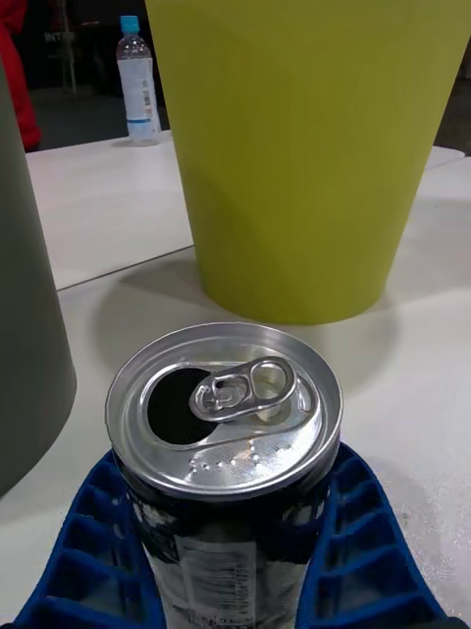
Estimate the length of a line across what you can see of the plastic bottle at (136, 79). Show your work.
Real span ~ 6.0 cm
Opposite edges: (121, 82), (152, 77)
Span in pixels = sqrt((152 - 121)**2 + (82 - 77)**2) = 31 px
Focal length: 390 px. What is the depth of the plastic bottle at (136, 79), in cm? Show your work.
Distance = focal length * real span / span in pixels = 390 * 6.0 / 31 = 75.5 cm
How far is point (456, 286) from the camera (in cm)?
31.1
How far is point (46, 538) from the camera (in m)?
0.16
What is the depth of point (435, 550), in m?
0.15
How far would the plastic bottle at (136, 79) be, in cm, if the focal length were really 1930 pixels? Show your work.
Distance = focal length * real span / span in pixels = 1930 * 6.0 / 31 = 373.5 cm
